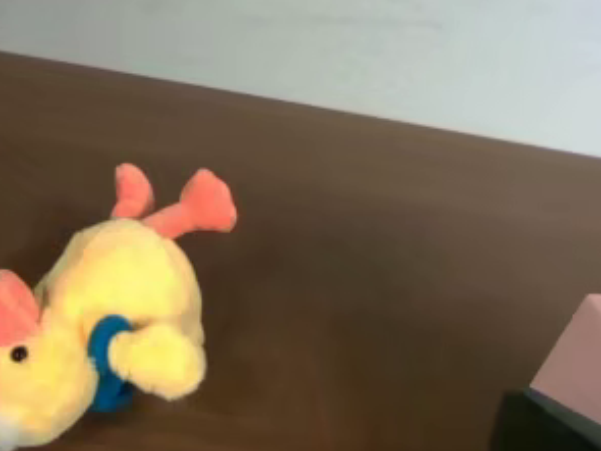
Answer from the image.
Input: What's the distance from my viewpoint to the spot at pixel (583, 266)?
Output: roughly 49.6 centimetres
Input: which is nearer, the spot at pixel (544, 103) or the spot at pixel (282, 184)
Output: the spot at pixel (282, 184)
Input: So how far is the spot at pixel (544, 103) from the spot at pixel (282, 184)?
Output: roughly 29.1 centimetres
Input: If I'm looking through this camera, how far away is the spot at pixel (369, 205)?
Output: roughly 49.7 centimetres
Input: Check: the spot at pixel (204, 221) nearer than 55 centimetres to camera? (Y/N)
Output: Y
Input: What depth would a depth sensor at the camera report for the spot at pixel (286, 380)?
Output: roughly 33.0 centimetres
